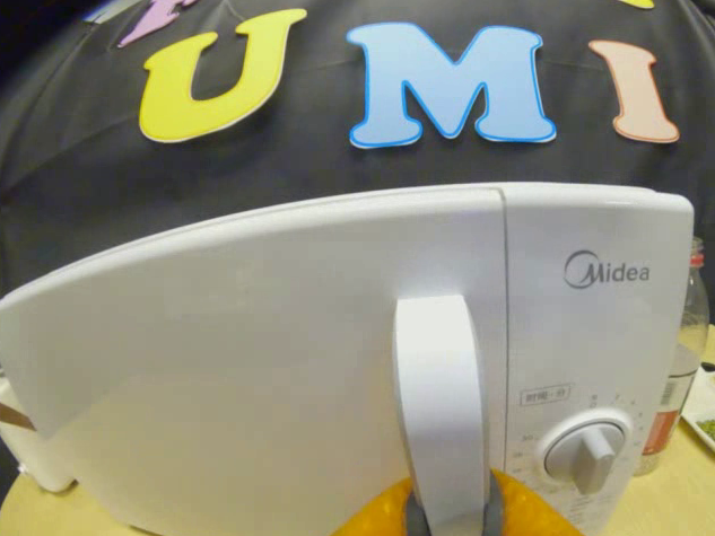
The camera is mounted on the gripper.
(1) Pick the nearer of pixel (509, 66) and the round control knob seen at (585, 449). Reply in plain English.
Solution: The round control knob seen at (585, 449), by the look of it.
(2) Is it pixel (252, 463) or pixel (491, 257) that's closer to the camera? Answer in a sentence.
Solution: Pixel (491, 257) is closer.
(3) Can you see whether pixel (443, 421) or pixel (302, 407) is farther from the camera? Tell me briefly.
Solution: Farther: pixel (302, 407)
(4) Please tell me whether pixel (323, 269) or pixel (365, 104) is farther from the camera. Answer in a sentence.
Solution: Pixel (365, 104) sits farther back.
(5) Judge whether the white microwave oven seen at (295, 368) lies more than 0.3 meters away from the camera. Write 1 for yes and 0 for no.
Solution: 0
